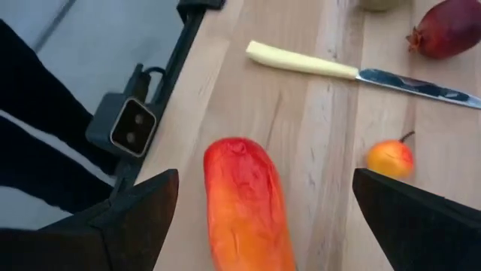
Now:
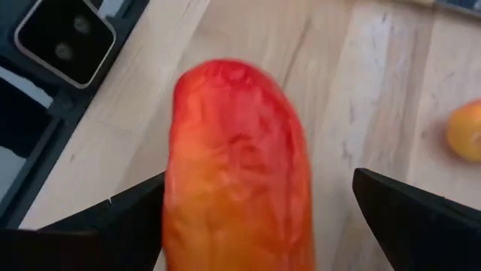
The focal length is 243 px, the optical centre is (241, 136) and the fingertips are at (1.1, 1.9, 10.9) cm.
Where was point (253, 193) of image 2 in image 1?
[253, 212]
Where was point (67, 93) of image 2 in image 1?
[126, 160]
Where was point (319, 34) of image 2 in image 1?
[287, 104]
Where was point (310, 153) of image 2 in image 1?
[288, 184]
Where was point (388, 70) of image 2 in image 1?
[333, 124]
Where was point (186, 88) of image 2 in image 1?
[210, 159]
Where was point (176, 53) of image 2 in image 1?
[196, 124]
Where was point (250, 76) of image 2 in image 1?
[245, 148]
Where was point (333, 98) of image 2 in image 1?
[300, 147]
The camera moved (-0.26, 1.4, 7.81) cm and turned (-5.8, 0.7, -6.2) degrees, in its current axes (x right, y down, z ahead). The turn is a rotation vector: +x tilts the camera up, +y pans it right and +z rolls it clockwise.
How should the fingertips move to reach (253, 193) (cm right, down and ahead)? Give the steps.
In image 1: (253, 212)
Lens distortion: small
Corrected for the turn = (253, 212) rotated by (5.8, -0.7, 6.2) degrees = (243, 186)
Shift in x = 243 − 253 = -10 px
Pixels from centre = 243 − 241 = 2 px
Depth = (focal length × move right − pixels from centre × move ahead) ÷ shift = (243 × (-0.26) − 2 × 7.81) ÷ (-10) = (-63.18 − 15.62) ÷ (-10) = -78.8 ÷ (-10) = 7.9 cm
Right of the camera = (x − centre x) × depth ÷ focal length = (253 − 241) × 7.9 ÷ 243 = 0.4 cm
Down from the camera = (y − centre y) × depth ÷ focal length = (193 − 136) × 7.9 ÷ 243 = 1.9 cm
Offset = (right, down, depth) − fingertips = (0.4, 1.9, 7.9) − (1.1, 1.9, 10.9) = (-0.7, 0.0, -3.0) cm
Is that point where the fingertips would close? maybe
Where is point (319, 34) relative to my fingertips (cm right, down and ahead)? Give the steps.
In image 1: (287, 104)
Lens distortion: small
Corrected for the turn = (287, 104) rotated by (5.8, -0.7, 6.2) degrees = (289, 84)
Shift in y = 84 − 34 = 50 px
Pixels from centre = 84 − 136 = -52 px
Depth = (focal length × move down − pixels from centre × move ahead) ÷ shift = (243 × 1.4 − (-52) × 7.81) ÷ 50 = (340.2 − (-406.12)) ÷ 50 = 746.32 ÷ 50 = 14.9 cm
Right of the camera = (x − centre x) × depth ÷ focal length = (319 − 241) × 14.9 ÷ 243 = 4.8 cm
Down from the camera = (y − centre y) × depth ÷ focal length = (34 − 136) × 14.9 ÷ 243 = -6.3 cm
Offset = (right, down, depth) − fingertips = (4.8, -6.3, 14.9) − (1.1, 1.9, 10.9) = (3.7, -8.2, 4.0) cm
Is that point where the fingertips would close? no
